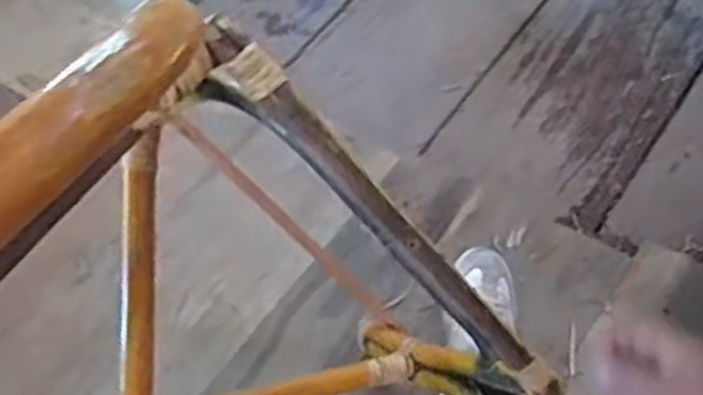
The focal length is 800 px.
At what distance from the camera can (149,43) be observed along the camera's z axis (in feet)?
1.099

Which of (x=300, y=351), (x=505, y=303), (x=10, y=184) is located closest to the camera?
(x=10, y=184)

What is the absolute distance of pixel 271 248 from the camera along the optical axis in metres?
1.205

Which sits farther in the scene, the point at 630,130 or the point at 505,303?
the point at 630,130

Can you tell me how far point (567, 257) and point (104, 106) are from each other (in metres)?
0.868

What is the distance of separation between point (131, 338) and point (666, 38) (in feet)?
3.272

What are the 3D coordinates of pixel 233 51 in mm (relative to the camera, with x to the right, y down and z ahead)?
(-79, -104, 607)

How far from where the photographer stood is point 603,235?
1149mm

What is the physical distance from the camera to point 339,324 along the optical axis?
1.200 metres

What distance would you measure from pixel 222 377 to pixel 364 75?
0.547 m

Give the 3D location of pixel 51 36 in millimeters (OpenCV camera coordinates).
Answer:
(-531, -291, 1613)

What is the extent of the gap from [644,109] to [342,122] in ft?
1.597

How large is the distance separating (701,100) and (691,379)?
92.0cm

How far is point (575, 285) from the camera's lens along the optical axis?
1058mm

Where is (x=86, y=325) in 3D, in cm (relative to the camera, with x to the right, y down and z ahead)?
(-34.7, 17.6, 116.7)

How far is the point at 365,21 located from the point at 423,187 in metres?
0.420

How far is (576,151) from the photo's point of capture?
1226mm

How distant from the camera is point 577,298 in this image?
1.051m

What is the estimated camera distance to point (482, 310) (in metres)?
0.697

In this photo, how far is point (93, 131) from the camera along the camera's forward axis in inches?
12.07

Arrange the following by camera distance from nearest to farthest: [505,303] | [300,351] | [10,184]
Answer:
[10,184] < [505,303] < [300,351]

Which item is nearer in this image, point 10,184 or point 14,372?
point 10,184
